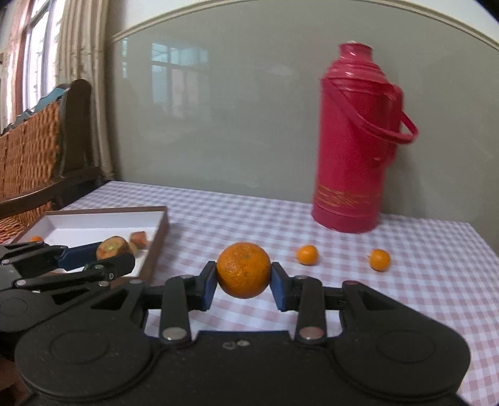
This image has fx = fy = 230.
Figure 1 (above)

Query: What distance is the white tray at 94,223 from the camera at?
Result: Around 42.6 centimeters
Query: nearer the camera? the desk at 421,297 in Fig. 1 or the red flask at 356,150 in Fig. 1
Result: The desk
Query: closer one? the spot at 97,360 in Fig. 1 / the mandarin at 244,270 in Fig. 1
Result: The spot at 97,360 in Fig. 1
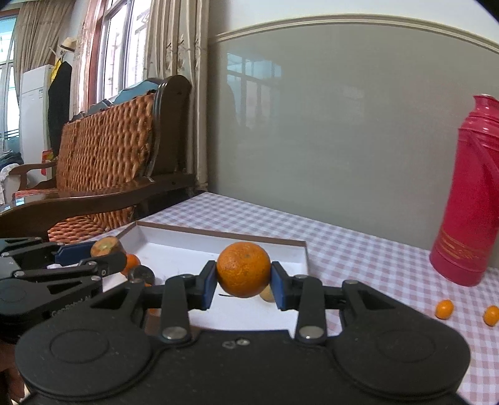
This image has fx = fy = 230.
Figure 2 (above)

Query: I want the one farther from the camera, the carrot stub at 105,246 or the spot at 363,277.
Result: The spot at 363,277
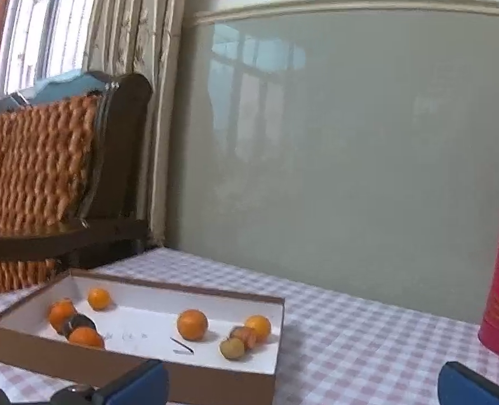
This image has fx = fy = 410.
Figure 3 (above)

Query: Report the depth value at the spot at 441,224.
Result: Around 65.6 centimeters
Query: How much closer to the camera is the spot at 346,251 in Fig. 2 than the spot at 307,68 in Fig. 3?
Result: 34.8 centimeters
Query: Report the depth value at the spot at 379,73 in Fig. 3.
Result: Around 70.7 centimeters
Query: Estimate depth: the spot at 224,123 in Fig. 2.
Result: Around 72.0 centimeters
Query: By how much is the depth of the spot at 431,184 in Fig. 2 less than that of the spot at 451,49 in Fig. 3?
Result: 22.2 centimeters
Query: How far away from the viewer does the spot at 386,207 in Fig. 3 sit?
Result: Around 71.2 centimeters
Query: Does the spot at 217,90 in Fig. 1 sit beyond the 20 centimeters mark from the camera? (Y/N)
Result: Y
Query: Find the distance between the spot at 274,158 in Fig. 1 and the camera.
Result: Around 57.5 centimeters
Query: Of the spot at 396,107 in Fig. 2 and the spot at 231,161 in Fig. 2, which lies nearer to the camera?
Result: The spot at 396,107 in Fig. 2
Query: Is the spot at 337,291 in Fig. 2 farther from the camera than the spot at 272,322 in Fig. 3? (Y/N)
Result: N
